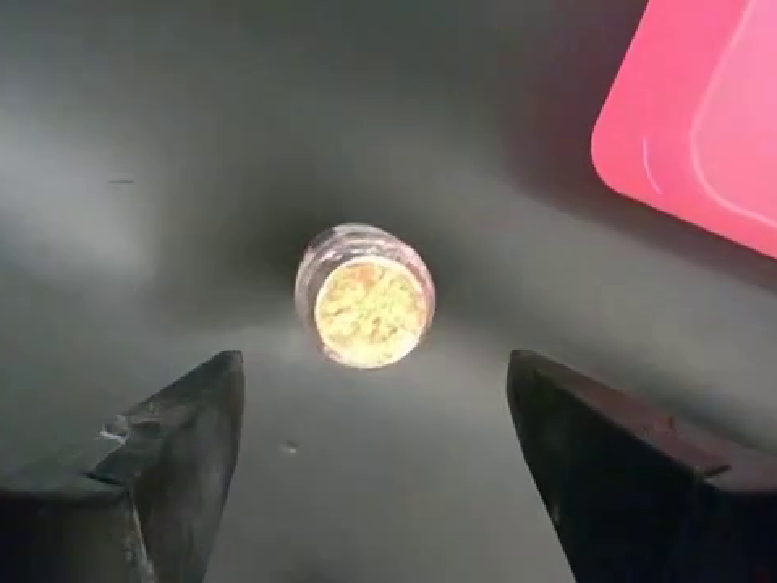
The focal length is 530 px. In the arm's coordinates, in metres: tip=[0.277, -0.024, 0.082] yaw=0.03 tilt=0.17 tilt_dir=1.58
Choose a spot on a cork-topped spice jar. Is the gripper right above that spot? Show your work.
Cork-topped spice jar: pixel (365, 289)
Spot straight below the gripper: (378, 333)
Gap right in the picture ≈ -0.004 m
Gap up in the picture ≈ 0.012 m
Picture right, in the arm's axes = (cos(yaw), sin(yaw)) = (cos(0.03), sin(0.03)) = (1.000, 0.030)
Picture up, in the arm's axes = (-sin(yaw), cos(yaw)) = (-0.030, 1.000)
Move = gap right · picture right + gap up · picture up = -0.004 · (1.000, 0.030) + 0.012 · (-0.030, 1.000) = (-0.004, 0.012) m
Target = tip + move = (0.277, -0.024) + (-0.004, 0.012) = (0.273, -0.012) m
Length of the move = √((-0.004)² + 0.012²) = 0.013 m
Lined up (within 0.02 m)? 0.013 < 0.02, so yes
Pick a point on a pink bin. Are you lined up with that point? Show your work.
Pink bin: pixel (727, 128)
Spot straight below the gripper: (378, 333)
Gap right in the picture ≈ 0.131 m
Gap up in the picture ≈ 0.061 m
Picture right, in the arm's axes = (cos(yaw), sin(yaw)) = (cos(0.03), sin(0.03)) = (1.000, 0.030)
Picture up, in the arm's axes = (-sin(yaw), cos(yaw)) = (-0.030, 1.000)
Move = gap right · picture right + gap up · picture up = 0.131 · (1.000, 0.030) + 0.061 · (-0.030, 1.000) = (0.129, 0.065) m
Target = tip + move = (0.277, -0.024) + (0.129, 0.065) = (0.406, 0.041) m
Length of the move = √(0.129² + 0.065²) = 0.144 m
Lined up (within 0.02 m)? 0.144 ≥ 0.02, so no
